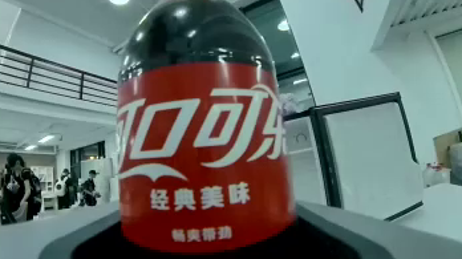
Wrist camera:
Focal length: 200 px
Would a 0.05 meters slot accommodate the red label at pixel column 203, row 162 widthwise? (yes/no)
no
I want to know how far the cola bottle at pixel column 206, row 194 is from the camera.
I'd say 6.3 centimeters.
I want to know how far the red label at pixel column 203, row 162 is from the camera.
Estimated at 6.5 centimeters.
